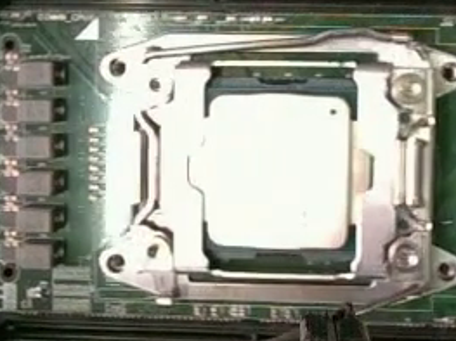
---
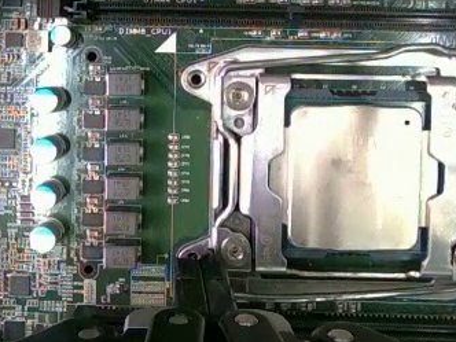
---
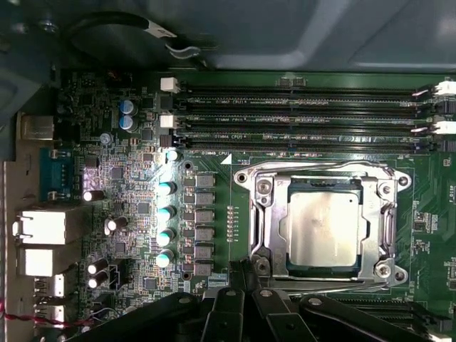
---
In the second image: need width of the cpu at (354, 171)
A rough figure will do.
Probably around 39 mm.
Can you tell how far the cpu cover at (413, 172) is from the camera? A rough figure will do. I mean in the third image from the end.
The cpu cover at (413, 172) sits about 187 mm away.
